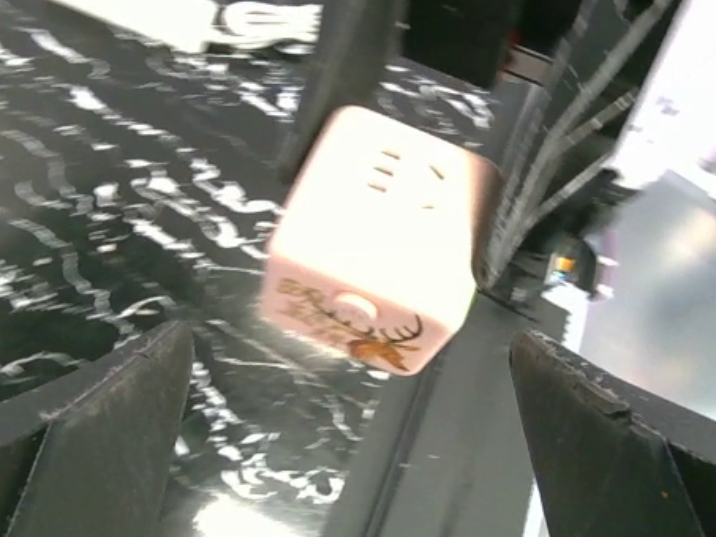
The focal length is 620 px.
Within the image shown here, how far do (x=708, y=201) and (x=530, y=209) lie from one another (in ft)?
2.57

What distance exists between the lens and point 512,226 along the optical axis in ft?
0.55

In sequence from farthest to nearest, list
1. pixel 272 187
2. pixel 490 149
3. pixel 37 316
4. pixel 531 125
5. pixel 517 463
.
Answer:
pixel 490 149
pixel 272 187
pixel 517 463
pixel 37 316
pixel 531 125

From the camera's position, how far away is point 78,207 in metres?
0.51

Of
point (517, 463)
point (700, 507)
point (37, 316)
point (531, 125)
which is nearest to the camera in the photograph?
point (700, 507)

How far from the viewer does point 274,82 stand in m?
0.65

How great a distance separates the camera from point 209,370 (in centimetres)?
48.8

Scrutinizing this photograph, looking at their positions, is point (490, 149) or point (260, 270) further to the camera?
point (490, 149)

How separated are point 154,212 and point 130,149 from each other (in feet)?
0.23

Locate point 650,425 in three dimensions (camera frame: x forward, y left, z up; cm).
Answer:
(8.7, -4.2, -2.2)

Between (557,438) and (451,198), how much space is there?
0.08 metres

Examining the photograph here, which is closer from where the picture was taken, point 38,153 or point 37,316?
point 37,316

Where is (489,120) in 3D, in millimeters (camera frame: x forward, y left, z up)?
(747, -160, 180)

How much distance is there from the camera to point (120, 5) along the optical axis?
597 millimetres

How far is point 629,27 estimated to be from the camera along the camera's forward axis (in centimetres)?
15.3

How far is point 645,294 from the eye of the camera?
0.70m

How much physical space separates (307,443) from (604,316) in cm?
36.2

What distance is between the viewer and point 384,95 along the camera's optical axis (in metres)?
0.70

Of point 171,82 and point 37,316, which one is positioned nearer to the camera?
point 37,316

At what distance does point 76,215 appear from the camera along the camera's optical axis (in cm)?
50.8

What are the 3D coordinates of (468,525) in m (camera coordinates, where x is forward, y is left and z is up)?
(0.500, -0.090, -0.209)

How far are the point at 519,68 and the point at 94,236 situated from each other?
0.40m

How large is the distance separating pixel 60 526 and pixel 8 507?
0.049 ft
